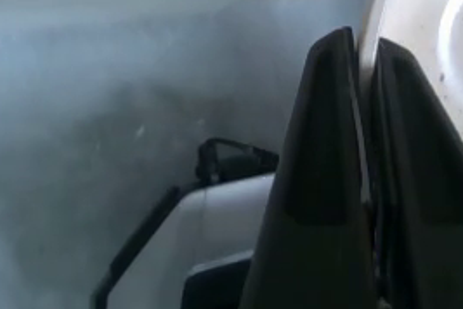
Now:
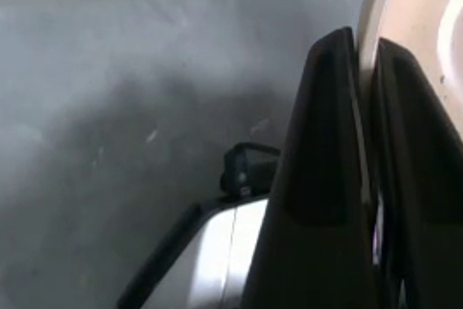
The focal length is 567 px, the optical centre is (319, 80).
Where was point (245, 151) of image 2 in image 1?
[216, 145]
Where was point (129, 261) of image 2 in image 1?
[121, 239]
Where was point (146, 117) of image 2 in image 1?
[137, 118]
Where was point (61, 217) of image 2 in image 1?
[65, 202]
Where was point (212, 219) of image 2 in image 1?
[185, 199]
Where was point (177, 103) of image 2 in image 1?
[164, 106]
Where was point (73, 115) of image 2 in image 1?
[76, 116]
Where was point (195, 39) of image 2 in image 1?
[179, 51]
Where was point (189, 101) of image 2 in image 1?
[174, 104]
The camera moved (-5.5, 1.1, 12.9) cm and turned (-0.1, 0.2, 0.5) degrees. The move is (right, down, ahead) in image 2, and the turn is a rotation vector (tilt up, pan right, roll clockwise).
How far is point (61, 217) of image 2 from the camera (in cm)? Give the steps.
In image 1: (65, 202)
Lens distortion: small
With the camera's turn undone = (65, 202) rotated by (0.1, -0.2, -0.5) degrees = (64, 203)
Shift in y = 203 - 217 = -14 px
Pixels from centre = 203 - 80 = 123 px
Depth = (focal length × move down - pixels from centre × move ahead) / shift = (567 × 1.1 - 123 × 12.9) / (-14) = (623.7 - 1586.7) / (-14) = -963 / (-14) = 68.8 cm
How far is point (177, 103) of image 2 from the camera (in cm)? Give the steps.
In image 1: (164, 106)
Lens distortion: small
With the camera's turn undone = (164, 106) rotated by (0.1, -0.2, -0.5) degrees = (162, 106)
Shift in x = 162 - 177 = -15 px
Pixels from centre = 162 - 319 = -157 px
Depth = (focal length × move right - pixels from centre × move ahead) / shift = (567 × (-5.5) - (-157) × 12.9) / (-15) = (-3118.5 - (-2025.3)) / (-15) = -1093.2 / (-15) = 72.9 cm
